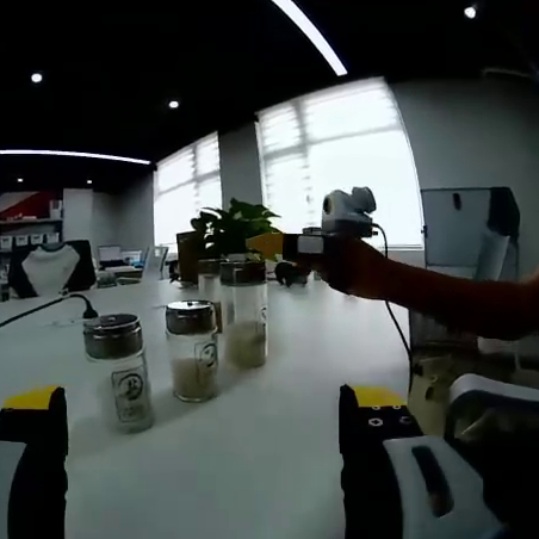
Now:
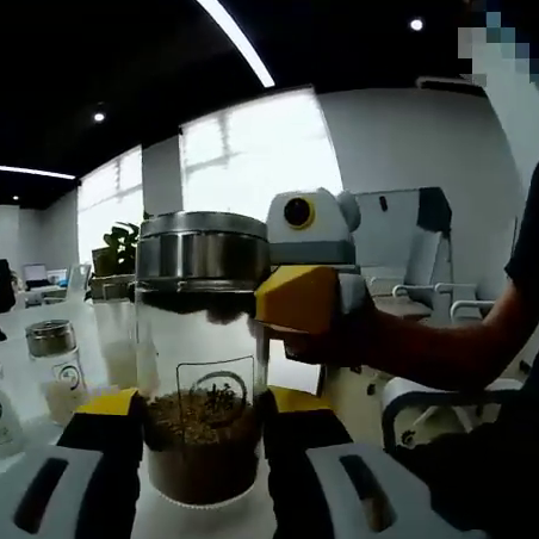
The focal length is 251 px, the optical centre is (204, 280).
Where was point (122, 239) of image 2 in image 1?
[209, 223]
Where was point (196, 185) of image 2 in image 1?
[274, 172]
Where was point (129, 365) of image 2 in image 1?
[249, 343]
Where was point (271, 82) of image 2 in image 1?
[343, 71]
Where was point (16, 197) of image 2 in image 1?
[89, 181]
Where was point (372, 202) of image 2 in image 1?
[446, 198]
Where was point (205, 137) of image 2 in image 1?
[282, 125]
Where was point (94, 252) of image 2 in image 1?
[180, 235]
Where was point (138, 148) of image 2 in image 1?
[215, 135]
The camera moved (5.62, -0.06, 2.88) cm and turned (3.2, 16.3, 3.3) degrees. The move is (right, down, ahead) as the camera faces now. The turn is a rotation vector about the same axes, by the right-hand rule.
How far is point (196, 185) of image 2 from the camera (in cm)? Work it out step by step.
In image 1: (274, 172)
Lens distortion: too large to triangulate
Depth ≈ 270.2 cm
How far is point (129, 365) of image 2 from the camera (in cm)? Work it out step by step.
In image 1: (249, 343)
Lens distortion: too large to triangulate
Depth ≈ 24.2 cm
